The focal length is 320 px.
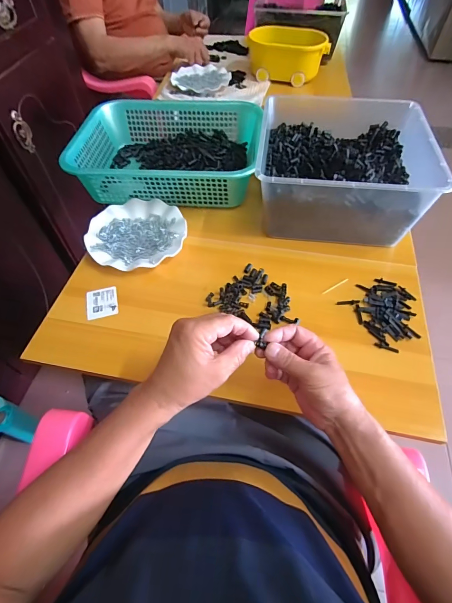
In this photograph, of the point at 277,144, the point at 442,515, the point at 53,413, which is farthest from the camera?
the point at 277,144

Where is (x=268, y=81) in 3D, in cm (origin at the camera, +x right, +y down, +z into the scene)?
(13.2, -68.5, 100.6)

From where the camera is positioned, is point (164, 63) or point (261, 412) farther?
point (164, 63)

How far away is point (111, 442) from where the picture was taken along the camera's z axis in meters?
0.321

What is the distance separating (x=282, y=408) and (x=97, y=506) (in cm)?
26.6

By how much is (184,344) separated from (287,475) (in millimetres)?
220

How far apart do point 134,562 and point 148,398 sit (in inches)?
5.22

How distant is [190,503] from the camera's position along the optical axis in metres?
0.327

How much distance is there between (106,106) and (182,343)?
687 millimetres

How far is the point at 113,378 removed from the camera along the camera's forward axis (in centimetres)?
48.8

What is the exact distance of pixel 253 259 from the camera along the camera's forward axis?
2.106 feet

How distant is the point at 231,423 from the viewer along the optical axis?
48.1 cm

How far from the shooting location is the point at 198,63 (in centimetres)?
105.1

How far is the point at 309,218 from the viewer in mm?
561

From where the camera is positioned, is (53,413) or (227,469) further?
(53,413)

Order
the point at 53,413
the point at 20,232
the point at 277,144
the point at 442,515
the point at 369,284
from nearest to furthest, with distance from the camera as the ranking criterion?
the point at 442,515 → the point at 53,413 → the point at 369,284 → the point at 277,144 → the point at 20,232

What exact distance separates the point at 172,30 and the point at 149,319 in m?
1.277

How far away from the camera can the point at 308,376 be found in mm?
350

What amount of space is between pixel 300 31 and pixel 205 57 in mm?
303

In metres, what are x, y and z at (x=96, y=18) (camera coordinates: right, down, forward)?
(-0.402, -0.880, 1.005)

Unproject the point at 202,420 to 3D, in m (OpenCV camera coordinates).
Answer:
(-0.034, 0.175, 0.476)

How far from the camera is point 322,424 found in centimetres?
36.4

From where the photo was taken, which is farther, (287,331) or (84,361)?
(84,361)
